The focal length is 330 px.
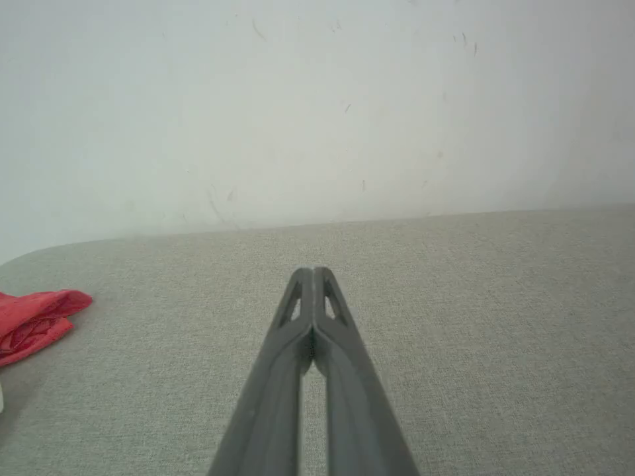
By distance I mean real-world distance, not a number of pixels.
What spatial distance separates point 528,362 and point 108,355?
32.5 centimetres

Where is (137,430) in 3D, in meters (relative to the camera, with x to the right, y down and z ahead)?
(-0.118, 0.126, 0.215)

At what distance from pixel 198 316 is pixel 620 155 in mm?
711

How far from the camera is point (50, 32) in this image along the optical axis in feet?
1.37

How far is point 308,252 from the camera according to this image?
37.7cm

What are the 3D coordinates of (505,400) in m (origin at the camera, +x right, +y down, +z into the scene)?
(0.124, 0.108, 0.213)

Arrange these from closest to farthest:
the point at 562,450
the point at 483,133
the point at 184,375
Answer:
the point at 562,450
the point at 184,375
the point at 483,133

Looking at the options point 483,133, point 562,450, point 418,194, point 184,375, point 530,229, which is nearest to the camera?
point 562,450

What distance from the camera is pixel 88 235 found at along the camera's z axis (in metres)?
0.60

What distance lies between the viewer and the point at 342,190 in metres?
0.56

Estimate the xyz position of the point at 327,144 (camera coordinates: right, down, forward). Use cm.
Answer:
(1.6, -14.9, 51.8)

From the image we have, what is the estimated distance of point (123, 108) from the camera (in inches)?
18.86

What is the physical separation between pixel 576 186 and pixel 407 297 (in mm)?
495

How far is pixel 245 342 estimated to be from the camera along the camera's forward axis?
10.52 inches

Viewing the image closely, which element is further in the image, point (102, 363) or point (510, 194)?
point (510, 194)

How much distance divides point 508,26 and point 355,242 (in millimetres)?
368

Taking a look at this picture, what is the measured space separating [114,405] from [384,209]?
474 millimetres

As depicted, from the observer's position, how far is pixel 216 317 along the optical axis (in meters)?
0.29

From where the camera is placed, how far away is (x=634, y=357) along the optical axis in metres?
0.23

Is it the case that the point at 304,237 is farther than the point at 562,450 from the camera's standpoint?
Yes

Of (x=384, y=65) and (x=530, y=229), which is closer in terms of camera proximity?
(x=530, y=229)

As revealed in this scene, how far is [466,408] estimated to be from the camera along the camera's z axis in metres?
0.21

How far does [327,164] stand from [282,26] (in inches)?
8.15
